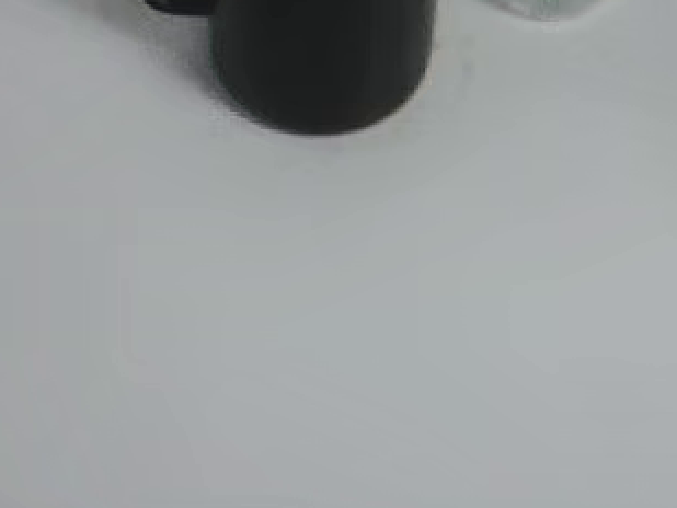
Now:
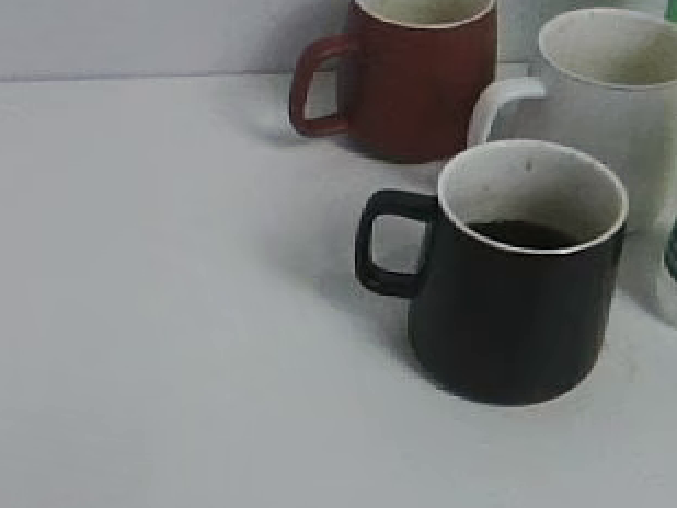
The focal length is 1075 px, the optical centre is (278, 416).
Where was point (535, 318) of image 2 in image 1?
[356, 28]
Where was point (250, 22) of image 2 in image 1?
out of view
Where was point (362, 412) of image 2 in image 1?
[172, 166]
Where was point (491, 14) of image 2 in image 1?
out of view
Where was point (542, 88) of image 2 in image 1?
out of view
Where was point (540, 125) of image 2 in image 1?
out of view
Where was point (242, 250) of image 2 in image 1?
out of view
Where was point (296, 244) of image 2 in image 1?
out of view
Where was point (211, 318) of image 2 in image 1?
out of view
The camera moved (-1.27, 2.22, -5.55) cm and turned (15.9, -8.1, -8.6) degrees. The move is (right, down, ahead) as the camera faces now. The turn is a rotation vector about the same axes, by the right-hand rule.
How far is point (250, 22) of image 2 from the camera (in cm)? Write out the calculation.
Match in image 1: out of view, so can't triangulate
Estimated depth: about 65.9 cm
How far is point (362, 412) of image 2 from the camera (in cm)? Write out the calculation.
Match in image 1: (172, 166)
Lens distortion: small
Corrected for the turn = (172, 166) rotated by (-15.9, 8.1, 8.6) degrees = (341, 467)
Parallax in y = 467 - 412 = 55 px
Pixels from centre = 467 - 416 = 51 px
Depth = (focal length * move down - pixels from centre * move ahead) / parallax = (1075 * 2.22 - 51 * (-5.55)) / 55 = (2386.5 - (-283.05)) / 55 = 2669.55 / 55 = 48.5 cm
